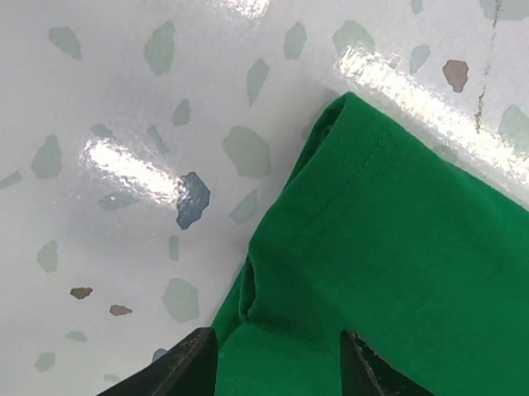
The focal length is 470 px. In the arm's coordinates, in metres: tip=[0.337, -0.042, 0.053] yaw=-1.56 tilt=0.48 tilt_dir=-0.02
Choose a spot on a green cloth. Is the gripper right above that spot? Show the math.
Green cloth: pixel (383, 242)
Where the gripper would land: (279, 290)
Offset right in the picture ≈ 0.040 m
Offset up in the picture ≈ 0.020 m
Picture right, in the arm's axes = (cos(yaw), sin(yaw)) = (cos(-1.56), sin(-1.56)) = (0.011, -1.000)
Picture up, in the arm's axes = (-sin(yaw), cos(yaw)) = (1.000, 0.011)
Move = offset right × picture right + offset up × picture up = 0.040 × (0.011, -1.000) + 0.020 × (1.000, 0.011) = (0.020, -0.040) m
Target = tip + move = (0.337, -0.042) + (0.020, -0.040) = (0.357, -0.082) m
Distance to move = √(0.020² + (-0.040)²) = 0.045 m
Lined up (within 0.02 m)? 0.045 ≥ 0.02, so no
